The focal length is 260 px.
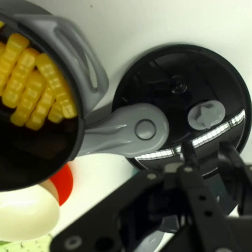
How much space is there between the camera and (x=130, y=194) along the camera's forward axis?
107mm

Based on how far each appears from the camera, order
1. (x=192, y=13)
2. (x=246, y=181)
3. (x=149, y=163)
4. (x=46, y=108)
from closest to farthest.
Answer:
1. (x=246, y=181)
2. (x=192, y=13)
3. (x=46, y=108)
4. (x=149, y=163)

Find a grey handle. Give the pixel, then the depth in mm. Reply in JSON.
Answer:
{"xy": [127, 133], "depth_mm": 210}

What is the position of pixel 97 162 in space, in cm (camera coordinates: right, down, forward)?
(-2.8, 3.8, 27.1)

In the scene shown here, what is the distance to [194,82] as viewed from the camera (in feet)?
0.713

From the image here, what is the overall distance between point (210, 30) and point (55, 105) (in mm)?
143

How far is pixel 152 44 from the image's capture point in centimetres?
21.4

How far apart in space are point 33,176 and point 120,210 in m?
0.111

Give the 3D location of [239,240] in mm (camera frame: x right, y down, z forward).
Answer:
(37, 38, 80)

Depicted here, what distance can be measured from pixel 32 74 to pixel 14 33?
0.101ft

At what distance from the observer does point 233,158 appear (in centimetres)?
13.4

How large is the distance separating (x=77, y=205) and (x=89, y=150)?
108 millimetres

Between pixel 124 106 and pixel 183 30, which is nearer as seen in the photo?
pixel 183 30

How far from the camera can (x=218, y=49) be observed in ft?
0.703

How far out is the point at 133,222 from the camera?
0.343 feet

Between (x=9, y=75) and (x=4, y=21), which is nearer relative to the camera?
(x=4, y=21)

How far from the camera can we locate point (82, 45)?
0.142 metres

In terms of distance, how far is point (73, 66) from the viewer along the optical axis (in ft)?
0.479
